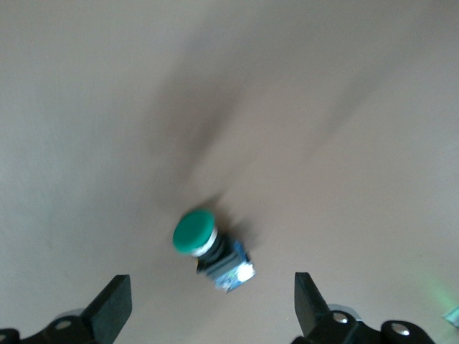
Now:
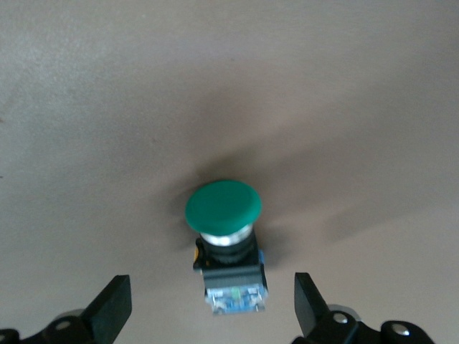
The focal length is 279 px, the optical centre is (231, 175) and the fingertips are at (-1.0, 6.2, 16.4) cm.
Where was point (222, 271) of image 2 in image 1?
[214, 266]
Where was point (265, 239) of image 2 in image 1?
[238, 231]
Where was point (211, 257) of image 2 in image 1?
[204, 261]
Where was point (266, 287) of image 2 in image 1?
[250, 260]
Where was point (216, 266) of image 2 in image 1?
[209, 265]
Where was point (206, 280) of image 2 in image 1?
[209, 275]
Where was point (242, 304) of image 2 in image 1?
[239, 278]
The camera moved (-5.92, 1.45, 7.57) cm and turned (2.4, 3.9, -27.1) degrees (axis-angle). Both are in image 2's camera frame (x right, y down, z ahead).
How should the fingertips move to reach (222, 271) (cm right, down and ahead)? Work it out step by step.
Same point in image 1: (214, 266)
Lens distortion: small
Without the rotation = (214, 266) rotated by (-2.4, -3.9, 27.1) degrees = (152, 257)
Shift in x = 152 - 222 = -70 px
Pixels from centre = 152 - 231 = -79 px
Depth = (focal length * move right - pixels from centre * move ahead) / shift = (279 * (-5.92) - (-79) * 7.57) / (-70) = (-1651.68 - (-598.03)) / (-70) = -1053.65 / (-70) = 15.1 cm
Right of the camera = (x - centre x) * depth / focal length = (222 - 231) * 15.1 / 279 = -0.5 cm
Down from the camera = (y - centre y) * depth / focal length = (271 - 175) * 15.1 / 279 = 5.2 cm
Offset = (right, down, depth) - fingertips = (-0.5, 5.2, 15.1) - (-1.0, 6.2, 16.4) = (0.5, -1.0, -1.3) cm
Between the fingers? maybe
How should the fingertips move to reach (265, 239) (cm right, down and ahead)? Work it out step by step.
Same point in image 1: (238, 231)
Lens distortion: small
Without the rotation = (238, 231) rotated by (-2.4, -3.9, 27.1) degrees = (190, 236)
Shift in x = 190 - 265 = -75 px
Pixels from centre = 190 - 231 = -41 px
Depth = (focal length * move right - pixels from centre * move ahead) / shift = (279 * (-5.92) - (-41) * 7.57) / (-75) = (-1651.68 - (-310.37)) / (-75) = -1341.31 / (-75) = 17.9 cm
Right of the camera = (x - centre x) * depth / focal length = (265 - 231) * 17.9 / 279 = 2.2 cm
Down from the camera = (y - centre y) * depth / focal length = (239 - 175) * 17.9 / 279 = 4.1 cm
Offset = (right, down, depth) - fingertips = (2.2, 4.1, 17.9) - (-1.0, 6.2, 16.4) = (3.2, -2.1, 1.5) cm
Between the fingers? no
